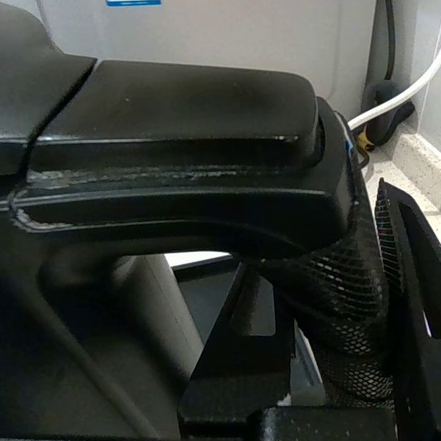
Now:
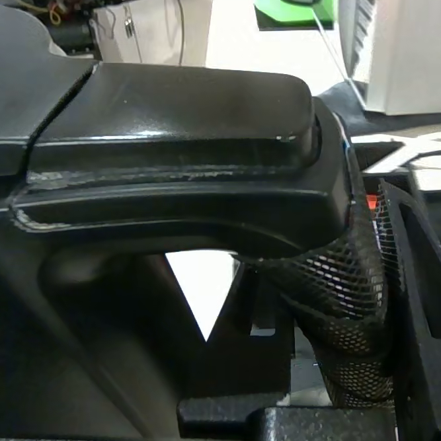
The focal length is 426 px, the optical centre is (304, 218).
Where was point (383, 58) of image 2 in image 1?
hidden
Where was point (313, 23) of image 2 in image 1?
hidden
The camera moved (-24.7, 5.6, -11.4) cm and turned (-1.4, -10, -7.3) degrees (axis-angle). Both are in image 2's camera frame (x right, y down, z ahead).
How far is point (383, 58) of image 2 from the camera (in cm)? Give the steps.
Match in image 1: hidden, so can't triangulate
Estimated depth ≈ 52.3 cm
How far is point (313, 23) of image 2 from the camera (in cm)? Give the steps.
Match in image 1: hidden, so can't triangulate
Estimated depth ≈ 95.1 cm
